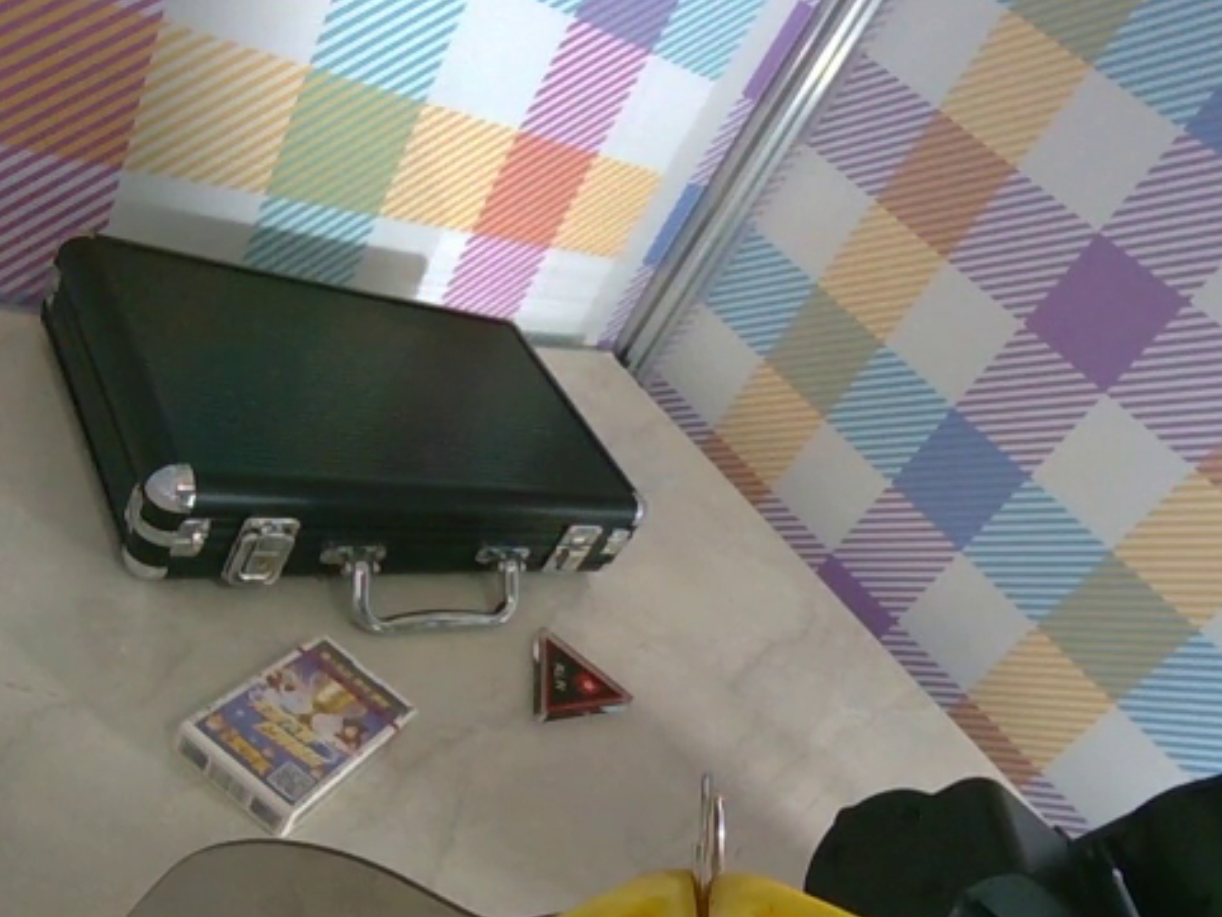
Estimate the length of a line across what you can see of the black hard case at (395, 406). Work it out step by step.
Real size ≈ 29.2 cm
Endpoints: (74, 406), (570, 406)
Size in the image = 570 - 74 = 496 px
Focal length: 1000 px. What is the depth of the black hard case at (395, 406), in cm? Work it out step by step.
Distance = focal length × real size / size in the image = 1000 × 29.2 / 496 = 58.9 cm
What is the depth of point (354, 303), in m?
0.62
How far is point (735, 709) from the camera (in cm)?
64.4
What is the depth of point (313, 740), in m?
0.43
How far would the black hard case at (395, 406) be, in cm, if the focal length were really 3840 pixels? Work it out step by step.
Distance = focal length × real size / size in the image = 3840 × 29.2 / 496 = 226.1 cm
